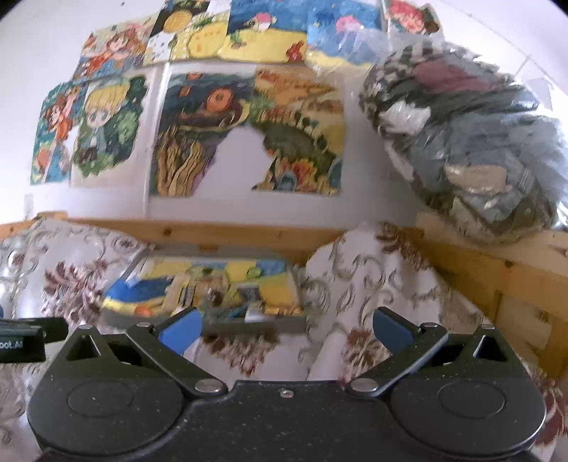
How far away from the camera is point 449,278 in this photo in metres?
0.502

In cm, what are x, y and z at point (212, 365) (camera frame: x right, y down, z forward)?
(-11.0, 17.8, 35.1)

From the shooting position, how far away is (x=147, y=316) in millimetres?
372

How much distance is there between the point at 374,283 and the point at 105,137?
826mm

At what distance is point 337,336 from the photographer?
0.348m

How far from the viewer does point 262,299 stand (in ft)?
1.529

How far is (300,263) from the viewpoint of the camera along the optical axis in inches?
25.92

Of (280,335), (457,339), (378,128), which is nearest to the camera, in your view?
(457,339)

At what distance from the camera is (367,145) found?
70.5 cm

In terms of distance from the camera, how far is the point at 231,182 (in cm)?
68.8

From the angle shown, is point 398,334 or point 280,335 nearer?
point 398,334

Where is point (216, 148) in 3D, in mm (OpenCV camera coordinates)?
(-191, -260, 669)

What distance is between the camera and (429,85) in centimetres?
37.4

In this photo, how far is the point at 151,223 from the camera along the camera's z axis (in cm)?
61.6

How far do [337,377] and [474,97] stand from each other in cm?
50.6

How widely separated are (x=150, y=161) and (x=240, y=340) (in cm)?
56.0

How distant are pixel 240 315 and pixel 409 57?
0.579 m

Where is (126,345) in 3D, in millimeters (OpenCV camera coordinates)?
(-53, 33, 71)

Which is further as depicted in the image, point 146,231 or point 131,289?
point 146,231

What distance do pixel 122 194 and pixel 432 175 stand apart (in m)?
0.784

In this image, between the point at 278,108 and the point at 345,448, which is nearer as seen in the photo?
the point at 345,448

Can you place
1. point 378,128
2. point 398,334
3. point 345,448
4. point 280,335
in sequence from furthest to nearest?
point 378,128 > point 280,335 > point 398,334 > point 345,448

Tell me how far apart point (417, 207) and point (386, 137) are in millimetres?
297
